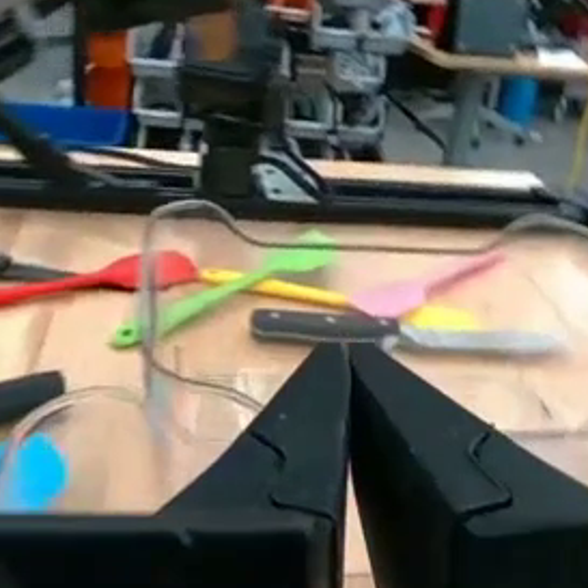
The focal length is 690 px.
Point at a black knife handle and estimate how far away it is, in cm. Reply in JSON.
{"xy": [278, 324], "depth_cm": 46.3}
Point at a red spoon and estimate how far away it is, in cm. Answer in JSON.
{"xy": [121, 276], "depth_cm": 51.0}
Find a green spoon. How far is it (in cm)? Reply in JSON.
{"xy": [298, 259], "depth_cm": 57.9}
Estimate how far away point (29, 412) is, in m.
0.37
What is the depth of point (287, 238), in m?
0.62
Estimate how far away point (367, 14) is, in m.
2.27
